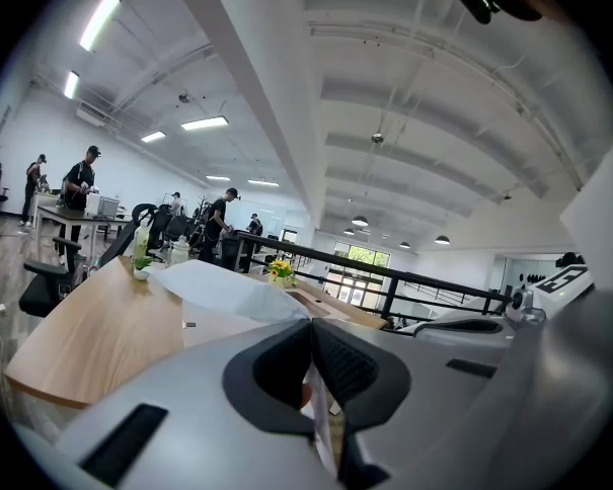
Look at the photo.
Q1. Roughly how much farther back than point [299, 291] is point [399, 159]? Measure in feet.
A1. 7.4 feet

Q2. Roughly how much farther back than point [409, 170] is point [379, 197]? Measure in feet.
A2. 5.7 feet

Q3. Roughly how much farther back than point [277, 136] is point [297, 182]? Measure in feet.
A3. 4.0 feet

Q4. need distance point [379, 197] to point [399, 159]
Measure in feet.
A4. 7.4 feet

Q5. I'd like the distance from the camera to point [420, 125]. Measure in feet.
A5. 6.5 feet

